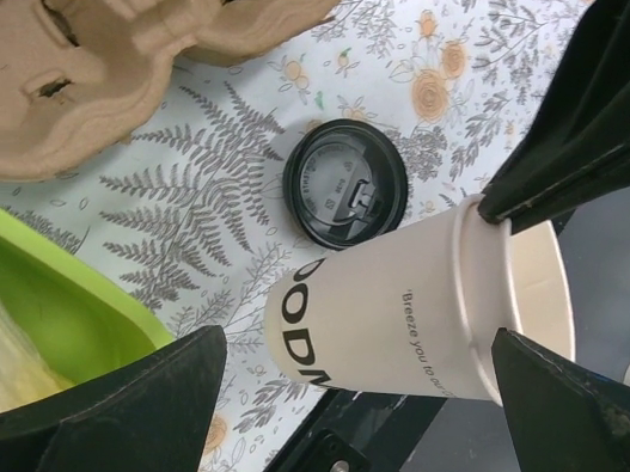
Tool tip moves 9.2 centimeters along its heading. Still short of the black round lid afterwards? yes
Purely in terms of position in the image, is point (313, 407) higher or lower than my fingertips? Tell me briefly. In the image, point (313, 407) appears lower than the fingertips.
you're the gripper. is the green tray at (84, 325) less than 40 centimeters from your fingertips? yes
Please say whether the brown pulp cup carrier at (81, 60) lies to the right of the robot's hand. no
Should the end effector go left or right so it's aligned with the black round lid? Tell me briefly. Left, that's it.
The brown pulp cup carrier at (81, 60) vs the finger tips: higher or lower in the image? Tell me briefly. The brown pulp cup carrier at (81, 60) is higher in the image.
